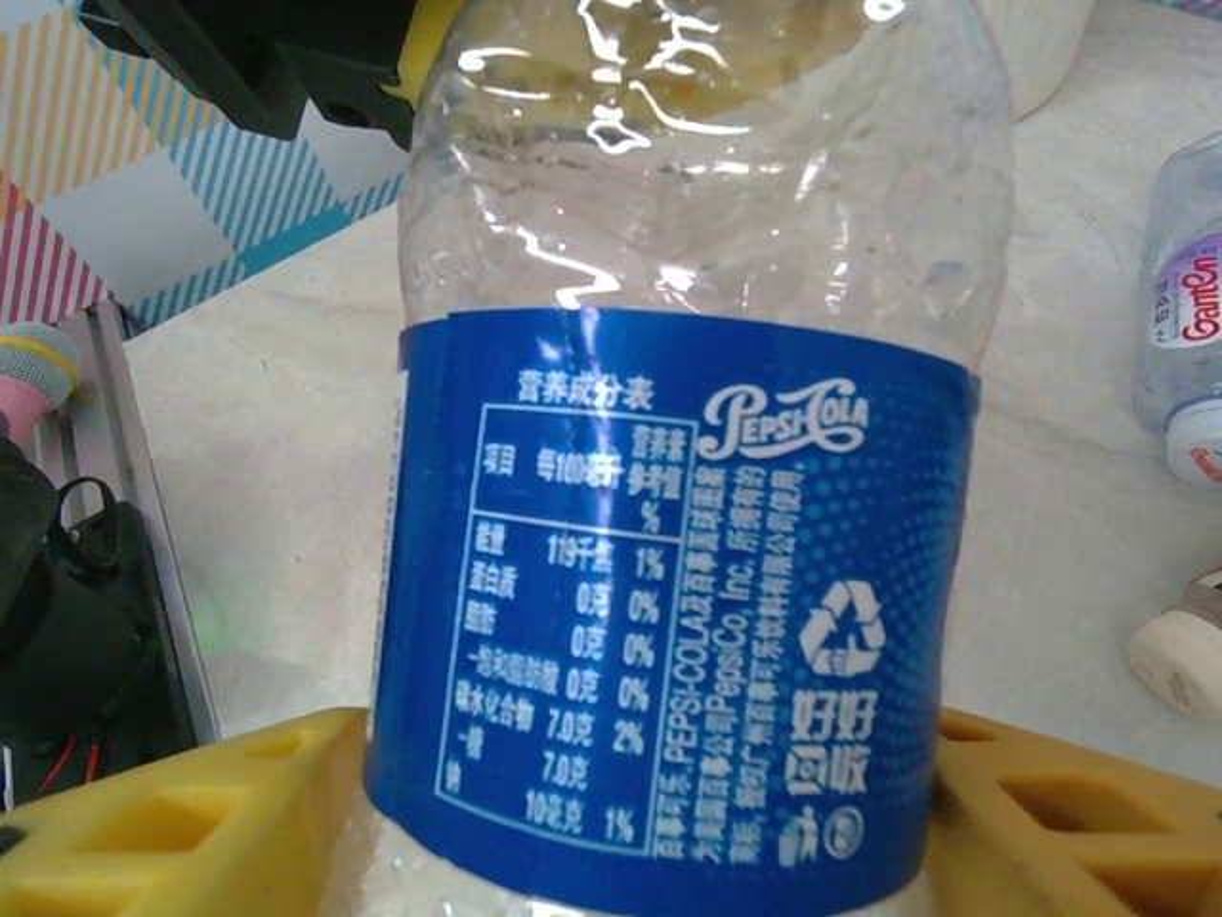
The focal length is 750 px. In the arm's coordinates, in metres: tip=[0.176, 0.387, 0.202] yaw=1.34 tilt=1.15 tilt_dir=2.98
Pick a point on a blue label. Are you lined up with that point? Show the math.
Blue label: pixel (669, 574)
Where the gripper would land if lowered vertically: (614, 744)
Offset right in the image ≈ 0.013 m
Offset up in the image ≈ -0.005 m (as if seen from straight overhead; perspective puts the point's pixel above the landing spot)
Image right, in the arm's axes = (cos(yaw), sin(yaw)) = (cos(1.34), sin(1.34)) = (0.229, 0.973)
Image up, in the arm's axes = (-sin(yaw), cos(yaw)) = (-0.973, 0.229)
Move = offset right × image right + offset up × image up = 0.013 × (0.229, 0.973) + (-0.005) × (-0.973, 0.229) = (0.008, 0.012) m
Goal = tip + move = (0.176, 0.387) + (0.008, 0.012) = (0.184, 0.399) m
Distance to move = √(0.008² + 0.012²) = 0.014 m
Lined up (within 0.02 m)? 0.014 < 0.02, so yes
